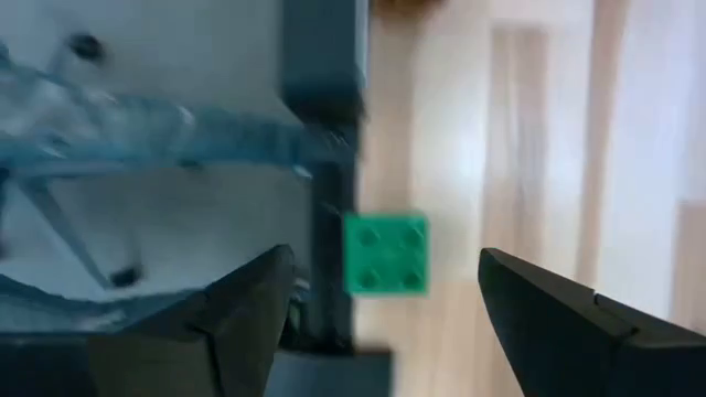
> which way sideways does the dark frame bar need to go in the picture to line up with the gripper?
Right
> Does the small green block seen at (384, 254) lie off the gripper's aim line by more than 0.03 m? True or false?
False
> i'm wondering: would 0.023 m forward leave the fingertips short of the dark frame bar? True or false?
True
